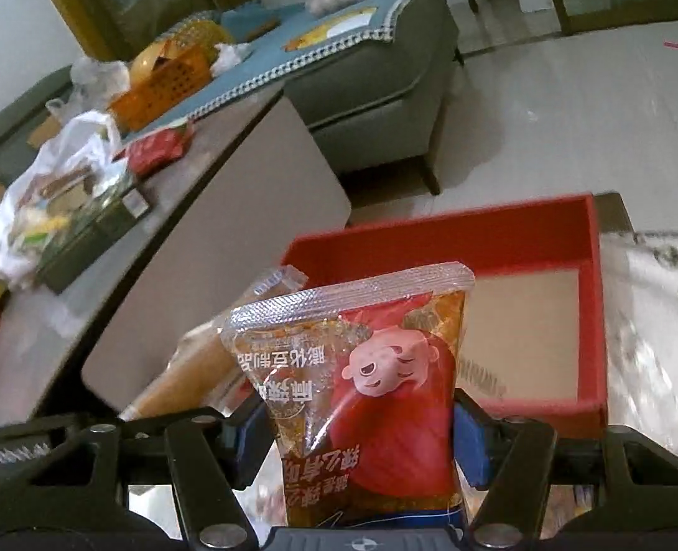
the grey coffee table at (214, 169) vs the point at (366, 436) depth delta: 0.508 metres
viewer distance to the point at (635, 120): 0.899 metres
nearer of the point at (456, 17) and the point at (381, 433): the point at (381, 433)
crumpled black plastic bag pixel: no crumpled black plastic bag in this image
